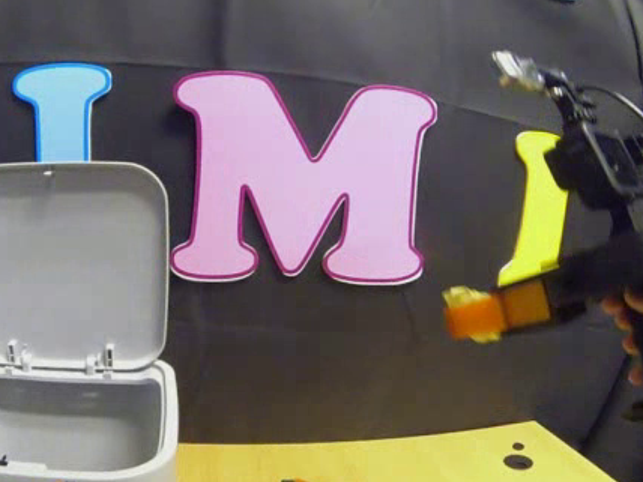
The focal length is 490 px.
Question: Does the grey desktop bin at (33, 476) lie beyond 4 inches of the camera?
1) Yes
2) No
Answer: 1

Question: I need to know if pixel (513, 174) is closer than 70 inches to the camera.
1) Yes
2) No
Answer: 1

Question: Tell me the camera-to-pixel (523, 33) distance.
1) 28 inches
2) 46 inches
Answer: 1

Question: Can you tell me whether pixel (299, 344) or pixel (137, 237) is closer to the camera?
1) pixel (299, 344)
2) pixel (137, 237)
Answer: 2

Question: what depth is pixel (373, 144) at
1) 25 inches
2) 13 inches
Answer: 1

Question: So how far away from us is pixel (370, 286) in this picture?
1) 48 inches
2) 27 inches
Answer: 2

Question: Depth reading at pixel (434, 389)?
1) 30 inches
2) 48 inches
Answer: 1

